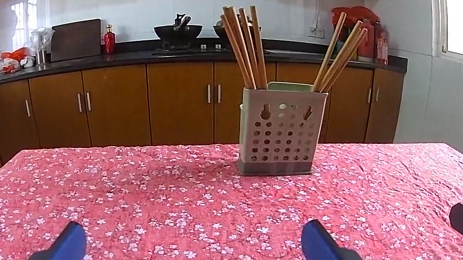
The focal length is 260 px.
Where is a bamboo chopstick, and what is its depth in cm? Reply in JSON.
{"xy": [265, 82], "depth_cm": 35.9}
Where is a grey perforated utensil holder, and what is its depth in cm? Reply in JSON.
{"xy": [281, 119], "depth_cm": 38.7}
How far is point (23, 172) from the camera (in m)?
0.44
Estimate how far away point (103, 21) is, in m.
1.79
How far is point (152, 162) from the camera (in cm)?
47.7
